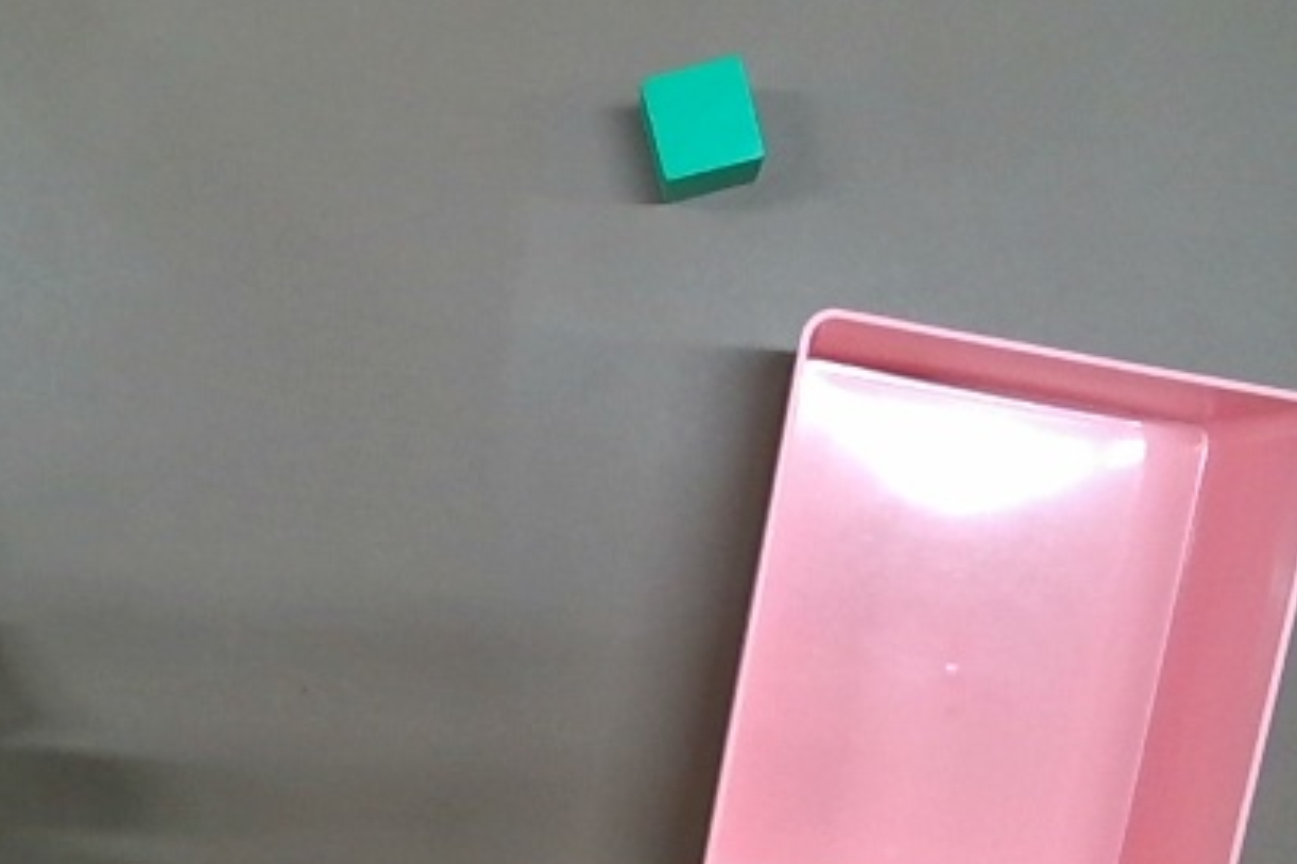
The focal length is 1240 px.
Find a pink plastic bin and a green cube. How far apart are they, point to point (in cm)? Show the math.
Pink plastic bin: pixel (1027, 591), depth ≈ 64.3 cm
Green cube: pixel (702, 122), depth ≈ 57.3 cm
Difference in the image plane ≈ 27.8 cm
Depth difference = 64.3 - 57.3 = 7.0 cm
Total distance = √(difference in the image plane² + depth difference²) = √(27.8² + 7.0²) = 28.7 cm
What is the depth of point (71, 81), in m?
0.61
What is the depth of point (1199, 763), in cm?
60.2
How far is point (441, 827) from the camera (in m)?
0.66
